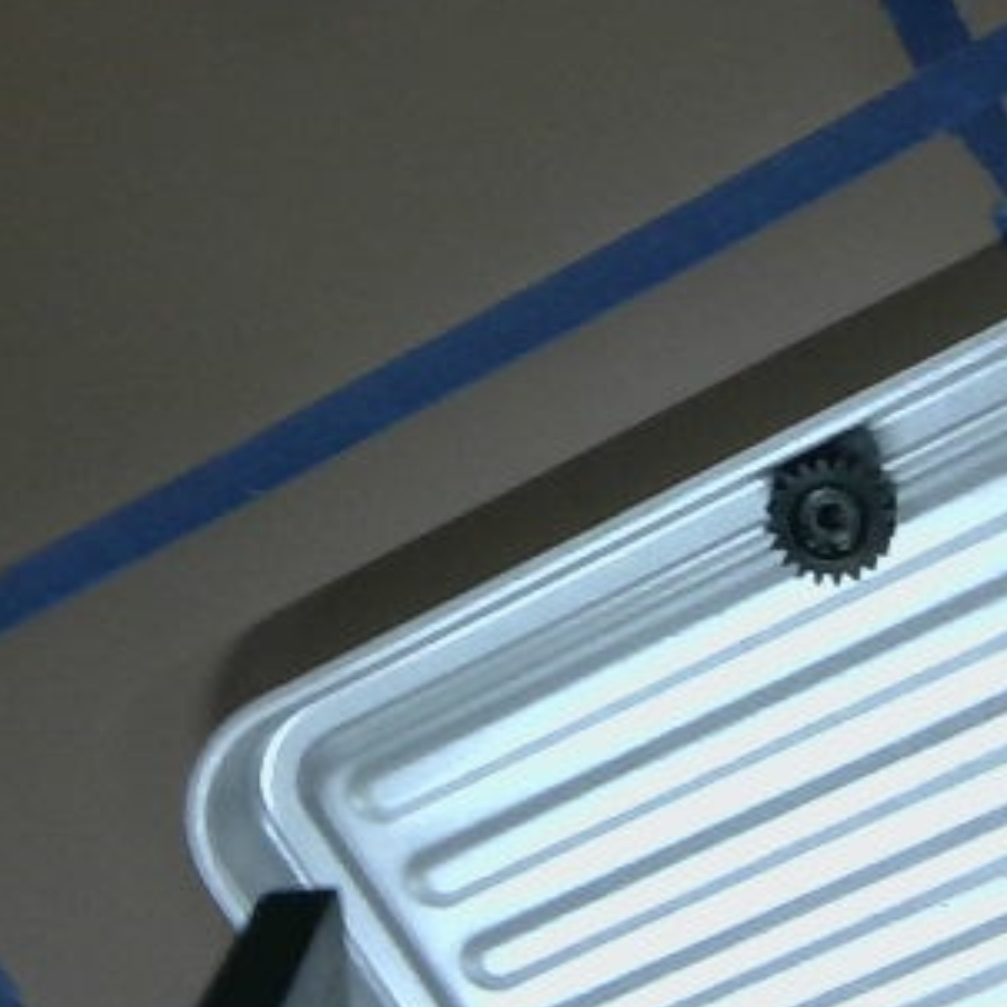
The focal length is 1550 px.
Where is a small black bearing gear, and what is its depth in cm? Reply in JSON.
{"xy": [831, 498], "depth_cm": 25.2}
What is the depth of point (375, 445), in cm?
26.5
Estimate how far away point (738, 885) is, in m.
0.281
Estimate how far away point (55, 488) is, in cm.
27.0
